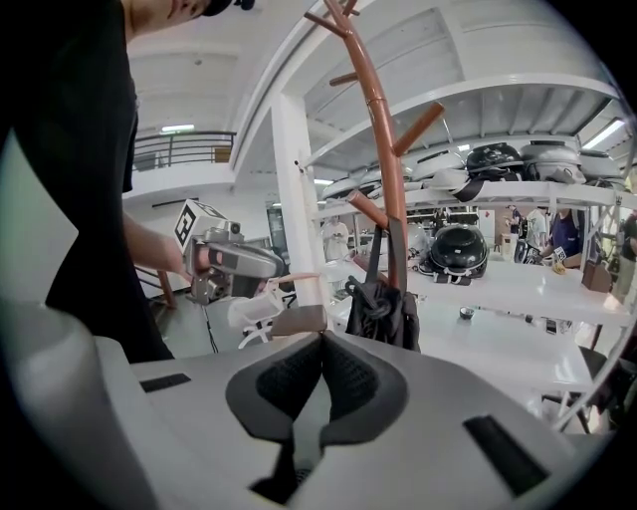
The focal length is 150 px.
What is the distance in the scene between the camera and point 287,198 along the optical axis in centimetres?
124.8

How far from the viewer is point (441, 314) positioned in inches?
36.63

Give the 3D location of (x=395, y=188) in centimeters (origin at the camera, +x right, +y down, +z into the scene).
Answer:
(11.2, -10.0, 20.1)

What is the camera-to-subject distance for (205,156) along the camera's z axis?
8.443 feet

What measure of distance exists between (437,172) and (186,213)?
0.733m

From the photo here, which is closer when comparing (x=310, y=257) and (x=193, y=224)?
(x=193, y=224)

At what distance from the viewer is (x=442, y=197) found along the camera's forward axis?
488 millimetres

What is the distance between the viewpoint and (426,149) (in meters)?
0.913

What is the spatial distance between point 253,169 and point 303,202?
7.543ft

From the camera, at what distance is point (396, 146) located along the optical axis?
178 millimetres

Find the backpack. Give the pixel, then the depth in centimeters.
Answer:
[382,309], 17.2 centimeters

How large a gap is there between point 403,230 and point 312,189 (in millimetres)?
1219

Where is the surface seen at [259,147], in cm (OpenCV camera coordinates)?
(-93.8, -166.9, 195.2)

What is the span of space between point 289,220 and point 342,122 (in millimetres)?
2052

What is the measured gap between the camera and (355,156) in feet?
3.643

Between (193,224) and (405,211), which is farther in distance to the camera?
(405,211)

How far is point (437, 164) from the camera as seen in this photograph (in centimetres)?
54.9
